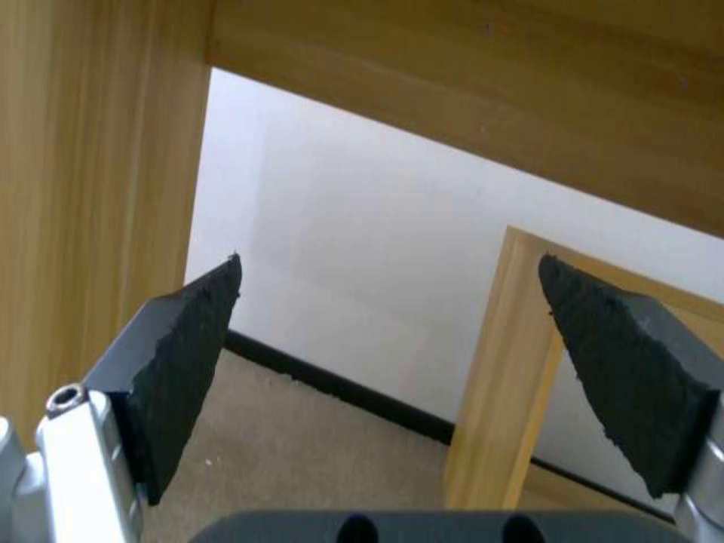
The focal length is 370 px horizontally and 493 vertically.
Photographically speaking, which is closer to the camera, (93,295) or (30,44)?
(30,44)

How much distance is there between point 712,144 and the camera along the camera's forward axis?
56.2cm

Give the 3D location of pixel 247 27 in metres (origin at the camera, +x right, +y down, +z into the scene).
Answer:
(-0.208, -0.339, 0.660)

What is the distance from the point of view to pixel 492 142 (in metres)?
0.616

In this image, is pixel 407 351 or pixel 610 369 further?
pixel 407 351

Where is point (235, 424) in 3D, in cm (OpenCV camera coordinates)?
(-28.0, 24.8, 80.9)

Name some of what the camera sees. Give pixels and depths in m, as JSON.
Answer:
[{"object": "white wall", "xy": [362, 249], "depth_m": 0.971}]

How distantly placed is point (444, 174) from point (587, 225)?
0.349 m

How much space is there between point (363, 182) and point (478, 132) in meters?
0.380

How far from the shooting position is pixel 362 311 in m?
0.988

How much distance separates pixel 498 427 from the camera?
0.561 metres

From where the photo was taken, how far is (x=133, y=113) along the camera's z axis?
538mm

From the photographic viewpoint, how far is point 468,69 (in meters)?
0.605

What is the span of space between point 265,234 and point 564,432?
87.6 centimetres

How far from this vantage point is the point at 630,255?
859 mm

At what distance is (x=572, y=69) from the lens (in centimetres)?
57.8

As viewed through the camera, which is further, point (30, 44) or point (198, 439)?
point (198, 439)

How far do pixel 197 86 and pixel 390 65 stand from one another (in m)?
0.353
